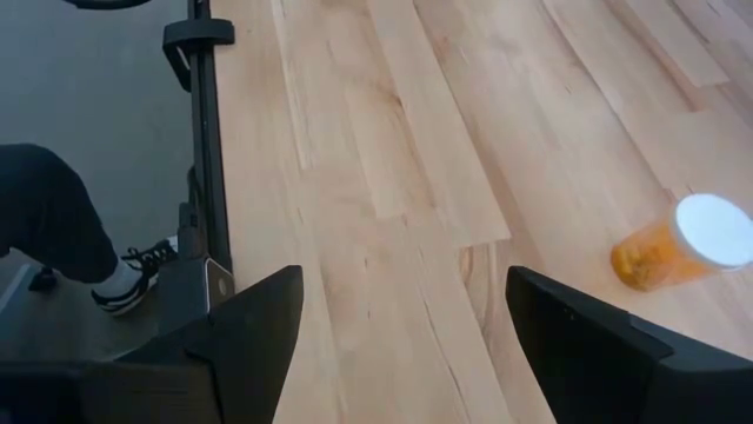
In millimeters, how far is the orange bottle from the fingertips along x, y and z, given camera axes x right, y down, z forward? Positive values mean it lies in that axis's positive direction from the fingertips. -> (163, -2, 96)
